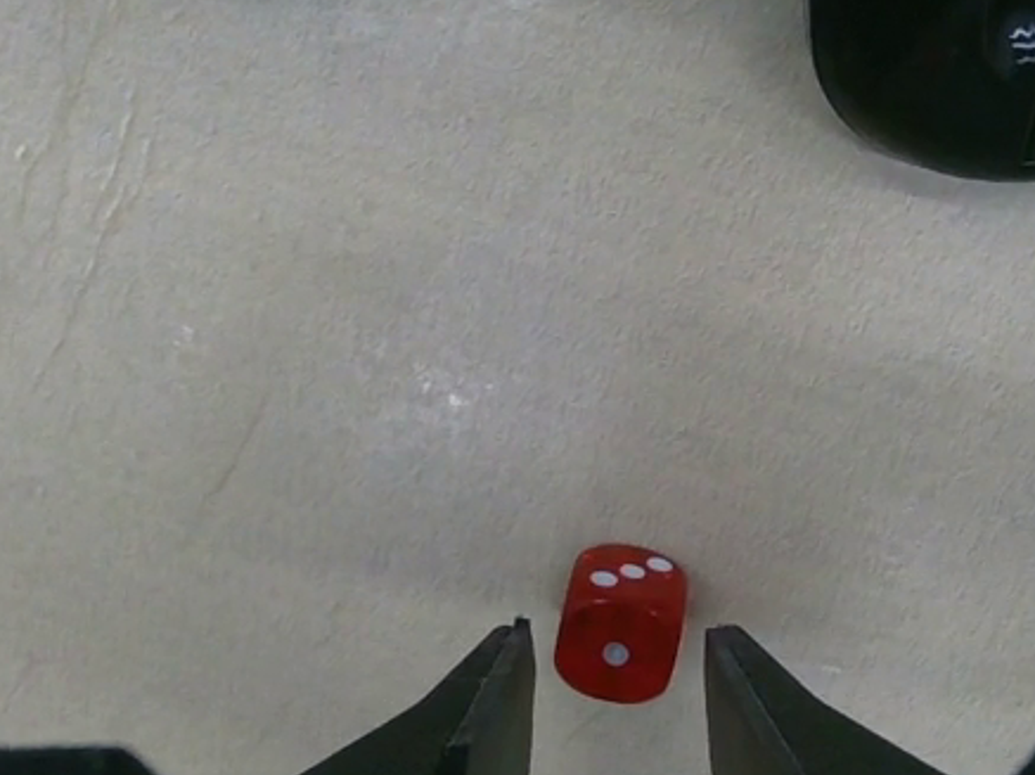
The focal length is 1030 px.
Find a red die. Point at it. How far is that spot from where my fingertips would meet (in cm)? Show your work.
Where the fingertips would meet: pixel (617, 646), depth ≈ 14.6 cm
Red die: pixel (626, 586), depth ≈ 15.0 cm
Forward = object depth − fingertip depth = 15.0 − 14.6 = 0.4 cm
Right of the fingertips ≈ 0.1 cm
Down from the fingertips ≈ -0.8 cm
Total distance = √(forward² + right² + down²) = √(0.4² + 0.1² + (-0.8)²) = 0.9 cm
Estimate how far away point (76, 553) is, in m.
0.17
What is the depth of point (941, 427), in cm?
15.0
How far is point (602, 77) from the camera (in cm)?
14.0
